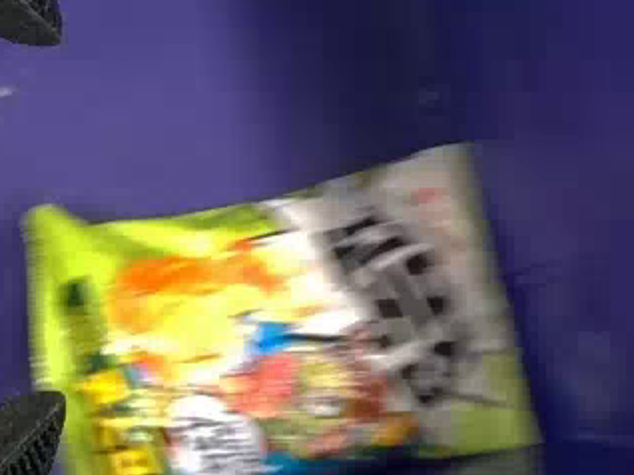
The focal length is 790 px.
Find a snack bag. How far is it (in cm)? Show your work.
Location: (250, 350)
Opposite edges: (40, 384), (494, 274)
Span in pixels = √((494 − 40)² + (384 − 274)²) = 467 px
True span ≈ 22.7 cm
Depth = focal length × true span / span in pixels = 790 × 22.7 / 467 = 38.4 cm
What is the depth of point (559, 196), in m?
0.362
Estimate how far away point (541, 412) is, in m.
0.393
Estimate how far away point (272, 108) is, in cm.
44.3
